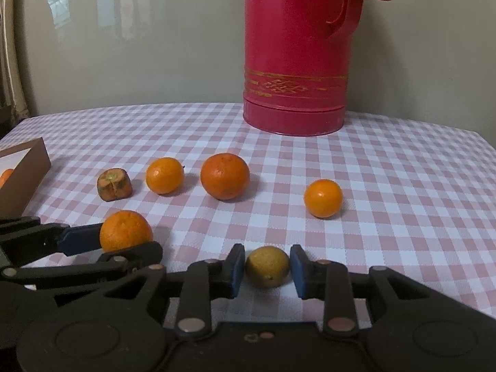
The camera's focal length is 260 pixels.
The physical width of the small orange fruit located at (324, 197) comes out to 30mm.
